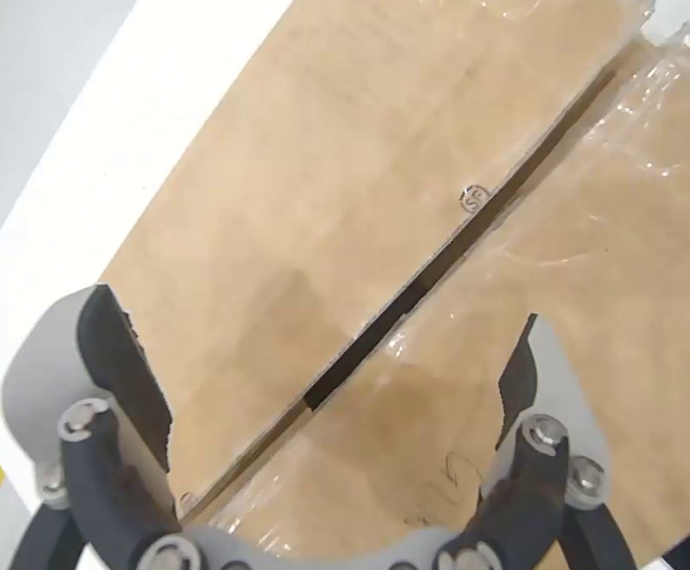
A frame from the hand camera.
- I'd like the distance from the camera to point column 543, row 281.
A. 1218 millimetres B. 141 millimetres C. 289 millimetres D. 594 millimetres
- B
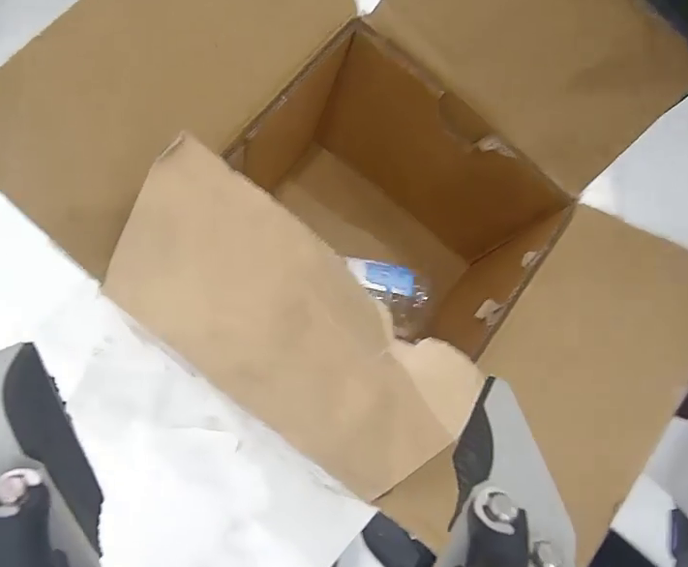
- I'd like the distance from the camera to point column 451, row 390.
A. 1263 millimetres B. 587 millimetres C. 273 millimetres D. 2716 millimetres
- C
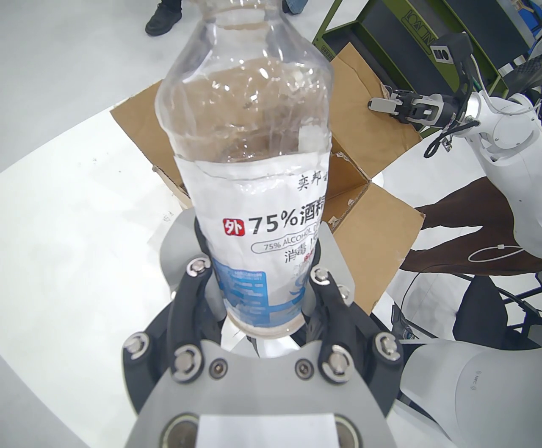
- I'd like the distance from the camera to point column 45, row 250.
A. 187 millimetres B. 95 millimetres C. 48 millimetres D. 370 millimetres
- D
